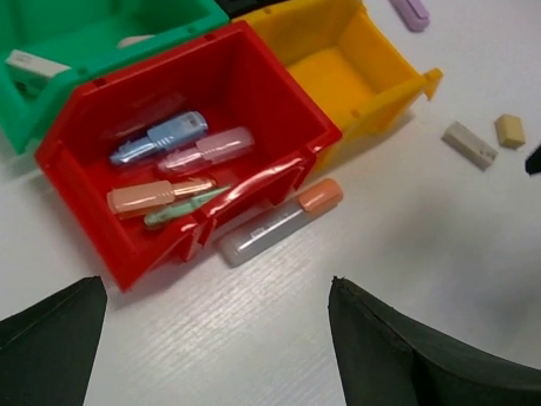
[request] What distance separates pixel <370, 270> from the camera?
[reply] 38 centimeters
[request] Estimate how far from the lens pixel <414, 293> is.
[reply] 39 centimeters
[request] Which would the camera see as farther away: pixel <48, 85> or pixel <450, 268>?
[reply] pixel <450, 268>
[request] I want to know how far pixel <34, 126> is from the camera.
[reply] 30 centimeters
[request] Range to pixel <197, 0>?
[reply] 36 centimeters
